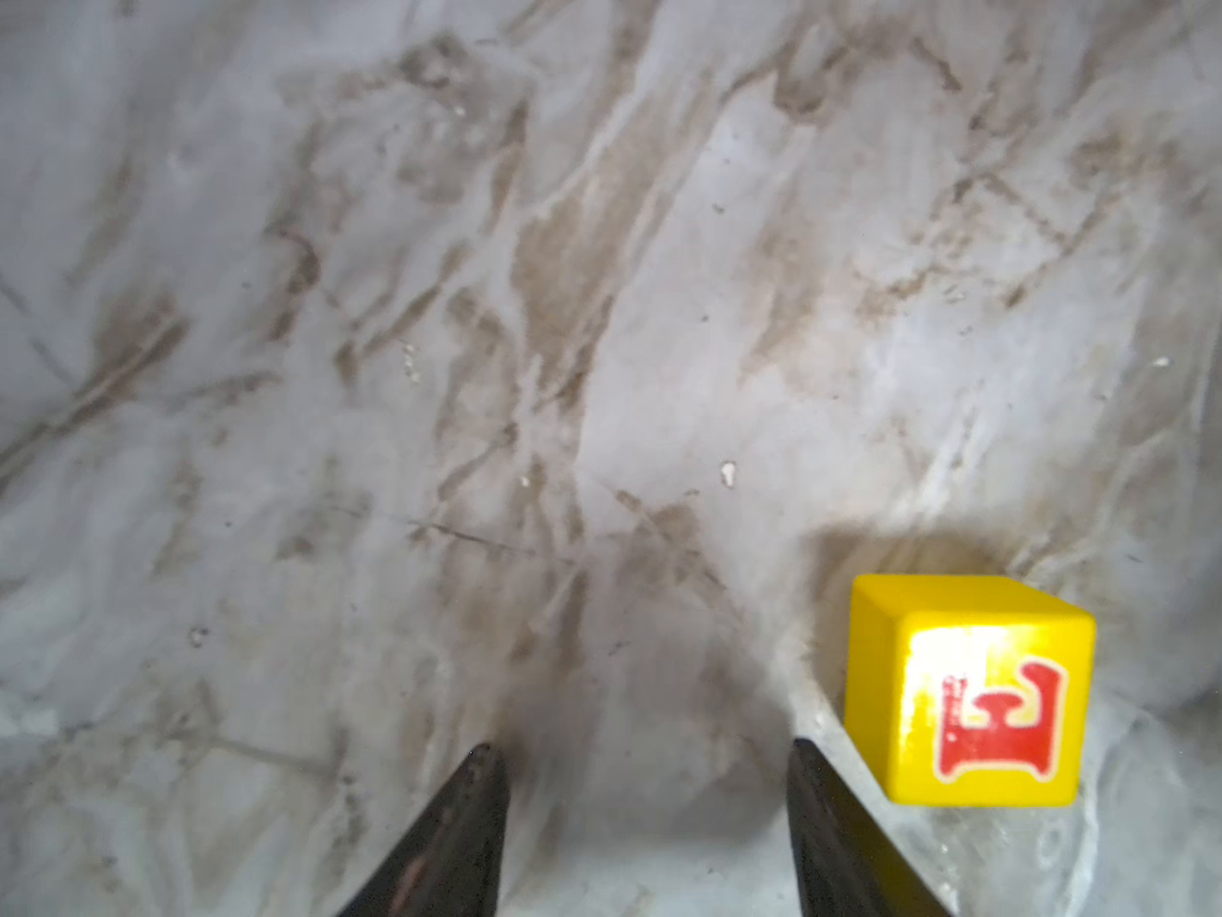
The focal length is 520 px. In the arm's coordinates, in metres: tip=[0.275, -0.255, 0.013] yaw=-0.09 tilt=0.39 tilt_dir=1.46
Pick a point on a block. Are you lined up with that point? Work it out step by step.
Block: at (969, 651)
Spot straight below the gripper: (648, 761)
Offset right in the picture ≈ 0.046 m
Offset up in the picture ≈ 0.028 m
Picture right, in the arm's axes = (cos(yaw), sin(yaw)) = (cos(-0.09), sin(-0.09)) = (0.996, -0.090)
Picture up, in the arm's axes = (-sin(yaw), cos(yaw)) = (0.090, 0.996)
Move = offset right × picture right + offset up × picture up = 0.046 × (0.996, -0.090) + 0.028 × (0.090, 0.996) = (0.048, 0.024) m
Goal = tip + move = (0.275, -0.255) + (0.048, 0.024) = (0.323, -0.231) m
Distance to move = √(0.048² + 0.024²) = 0.054 m
Lined up (within 0.02 m)? 0.054 ≥ 0.02, so no
